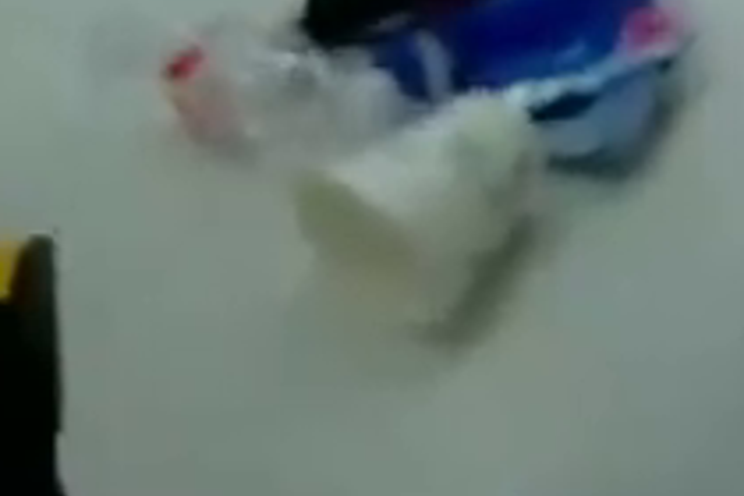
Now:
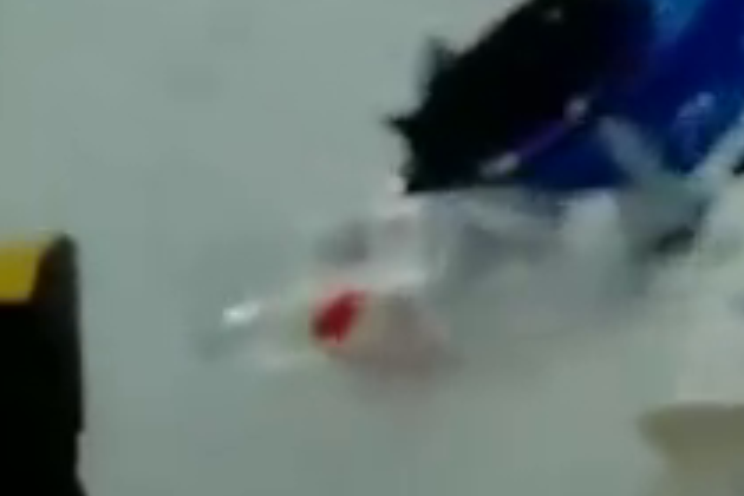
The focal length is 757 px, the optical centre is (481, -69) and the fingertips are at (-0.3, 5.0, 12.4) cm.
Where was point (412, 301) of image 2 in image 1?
[230, 72]
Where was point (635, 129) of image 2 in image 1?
[443, 52]
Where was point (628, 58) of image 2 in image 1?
[461, 4]
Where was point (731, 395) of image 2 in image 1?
[345, 179]
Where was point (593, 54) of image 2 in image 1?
out of view
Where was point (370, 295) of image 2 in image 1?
[206, 60]
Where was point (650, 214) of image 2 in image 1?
[415, 105]
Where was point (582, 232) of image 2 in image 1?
[360, 90]
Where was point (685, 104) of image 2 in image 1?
[493, 54]
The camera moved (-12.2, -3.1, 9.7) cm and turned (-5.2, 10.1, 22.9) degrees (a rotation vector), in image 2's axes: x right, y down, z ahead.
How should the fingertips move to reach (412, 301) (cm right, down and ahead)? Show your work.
Same point in image 1: (230, 72)
Lens distortion: significant, but it mostly cancels in the depth
Without the rotation = (230, 72) rotated by (5.2, -10.1, -22.9) degrees = (149, 128)
Shift in x = 149 - 412 = -263 px
Pixels from centre = 149 - 481 = -332 px
Depth = (focal length * move right - pixels from centre * move ahead) / shift = (757 * (-12.2) - (-332) * 9.7) / (-263) = (-9235.4 - (-3220.4)) / (-263) = -6015 / (-263) = 22.9 cm
Right of the camera ~ -2.3 cm
Down from the camera ~ 12.3 cm
Offset = (right, down, depth) - fingertips = (-2.3, 12.3, 22.9) - (-0.3, 5.0, 12.4) = (-2.0, 7.3, 10.5) cm
If I closed now, would that point be between the fingertips? no
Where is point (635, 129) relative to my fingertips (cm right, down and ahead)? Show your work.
Same point in image 1: (443, 52)
Lens distortion: small
Without the rotation = (443, 52) rotated by (5.2, -10.1, -22.9) degrees = (349, 17)
Shift in x = 349 - 635 = -286 px
Pixels from centre = 349 - 481 = -132 px
Depth = (focal length * move right - pixels from centre * move ahead) / shift = (757 * (-12.2) - (-132) * 9.7) / (-286) = (-9235.4 - (-1280.4)) / (-286) = -7955 / (-286) = 27.8 cm
Right of the camera ~ 5.9 cm
Down from the camera ~ 7.5 cm
Offset = (right, down, depth) - fingertips = (5.9, 7.5, 27.8) - (-0.3, 5.0, 12.4) = (6.2, 2.5, 15.4) cm
If I closed now, would that point be between the fingertips? no
